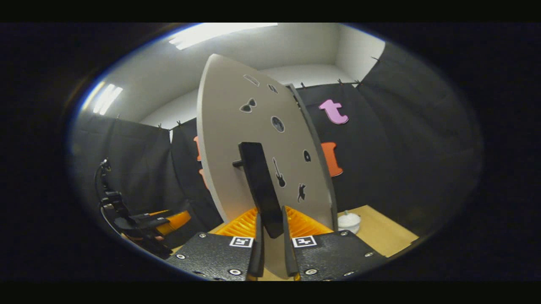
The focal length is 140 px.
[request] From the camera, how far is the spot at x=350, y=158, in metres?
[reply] 0.861 metres
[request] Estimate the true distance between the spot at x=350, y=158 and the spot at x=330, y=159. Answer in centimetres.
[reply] 16.2 centimetres
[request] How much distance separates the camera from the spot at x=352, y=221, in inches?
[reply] 20.8 inches
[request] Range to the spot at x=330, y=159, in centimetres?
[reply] 88.4 centimetres
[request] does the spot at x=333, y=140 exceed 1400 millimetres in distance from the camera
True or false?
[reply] False
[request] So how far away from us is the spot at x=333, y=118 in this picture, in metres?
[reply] 0.921 metres
